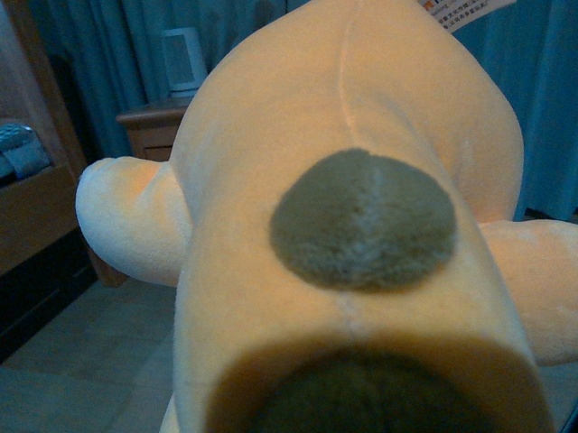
Input: Report the depth value at the surface at (7, 151).
Output: 872 mm.
Input: Please give distance of the surface at (7, 151) from the surface at (407, 295).
Output: 1092 mm.
Input: I need to know which is nearer the camera, the surface at (407, 295) or the surface at (15, 184).
Output: The surface at (407, 295).
Input: between the surface at (358, 332) and the surface at (131, 20) which is further from camera
Output: The surface at (131, 20).
Input: Range to the surface at (387, 248)?
Output: 66 mm.
